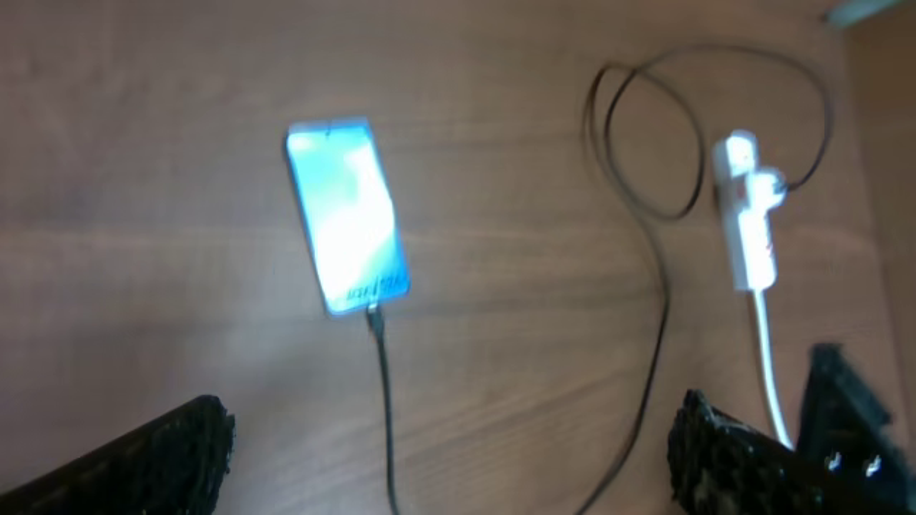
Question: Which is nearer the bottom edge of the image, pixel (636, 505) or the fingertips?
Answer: pixel (636, 505)

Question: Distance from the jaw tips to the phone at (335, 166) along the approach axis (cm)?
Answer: 32.4 centimeters

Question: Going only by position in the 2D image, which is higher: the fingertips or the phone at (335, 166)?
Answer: the phone at (335, 166)

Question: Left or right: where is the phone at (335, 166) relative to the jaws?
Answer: left

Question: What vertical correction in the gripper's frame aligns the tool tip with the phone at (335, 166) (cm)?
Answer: 3.3 centimeters down

